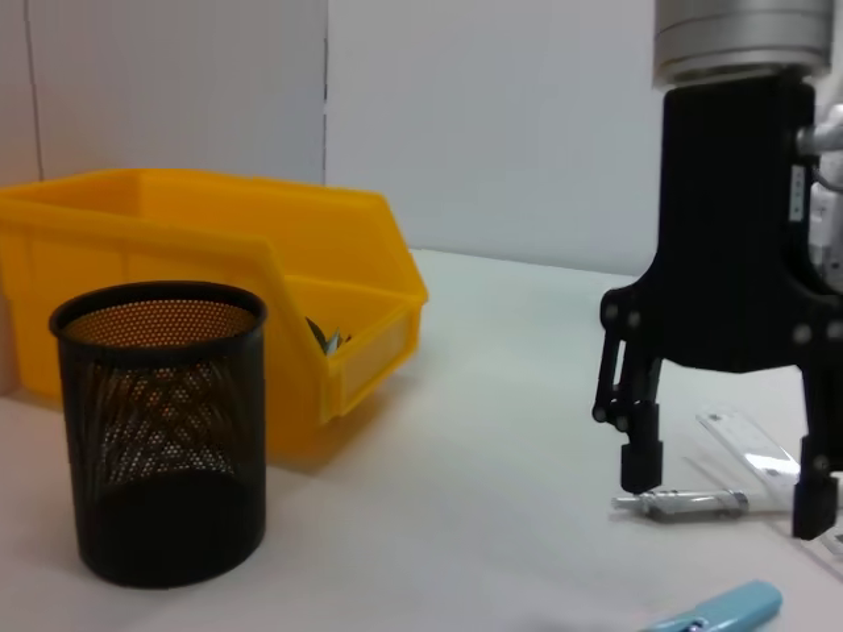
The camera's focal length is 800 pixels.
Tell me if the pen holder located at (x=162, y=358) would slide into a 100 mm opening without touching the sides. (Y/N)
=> Y
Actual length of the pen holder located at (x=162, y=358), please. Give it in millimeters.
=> It measures roughly 128 mm.
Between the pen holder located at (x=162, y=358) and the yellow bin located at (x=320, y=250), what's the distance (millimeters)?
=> That's roughly 232 mm.
